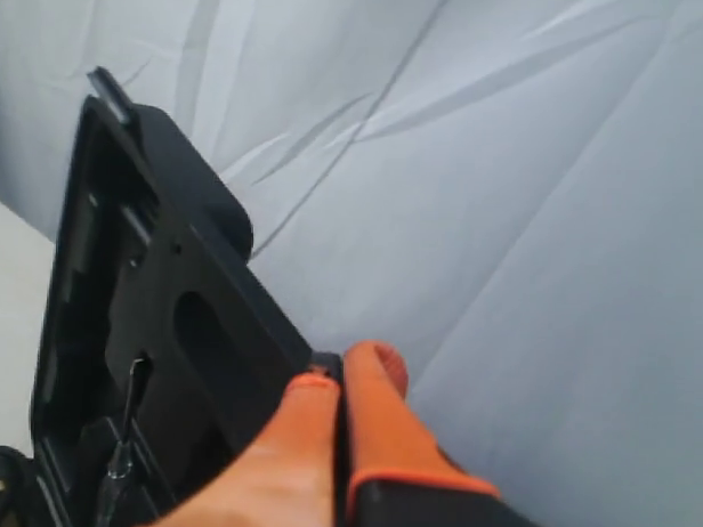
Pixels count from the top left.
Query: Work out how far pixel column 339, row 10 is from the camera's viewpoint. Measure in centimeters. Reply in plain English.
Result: Seen from the camera, pixel column 339, row 10 lies at a depth of 38.0 centimeters.
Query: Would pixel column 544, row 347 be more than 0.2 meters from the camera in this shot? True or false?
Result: True
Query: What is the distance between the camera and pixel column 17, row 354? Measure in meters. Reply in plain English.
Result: Pixel column 17, row 354 has a depth from the camera of 0.382 meters.
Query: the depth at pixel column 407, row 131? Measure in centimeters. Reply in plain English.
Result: From where the picture was taken, pixel column 407, row 131 is about 39.1 centimeters away.
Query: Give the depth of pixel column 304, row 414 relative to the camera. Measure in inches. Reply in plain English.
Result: Along the camera's viewing axis, pixel column 304, row 414 is 3.5 inches out.
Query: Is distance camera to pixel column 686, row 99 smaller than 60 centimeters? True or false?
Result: True
